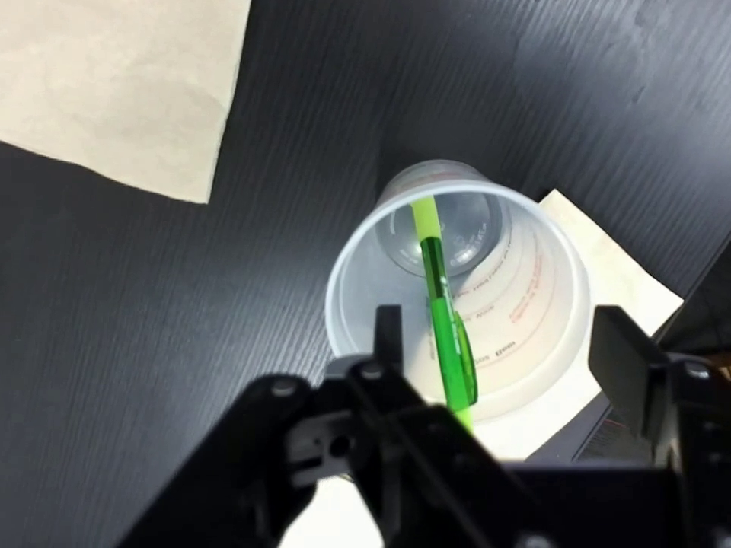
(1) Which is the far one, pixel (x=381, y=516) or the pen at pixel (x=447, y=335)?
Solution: the pen at pixel (x=447, y=335)
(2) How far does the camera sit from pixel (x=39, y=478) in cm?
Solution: 36.9 cm
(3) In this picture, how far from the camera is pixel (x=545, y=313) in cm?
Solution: 23.0 cm
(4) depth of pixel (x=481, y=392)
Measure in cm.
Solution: 23.4 cm
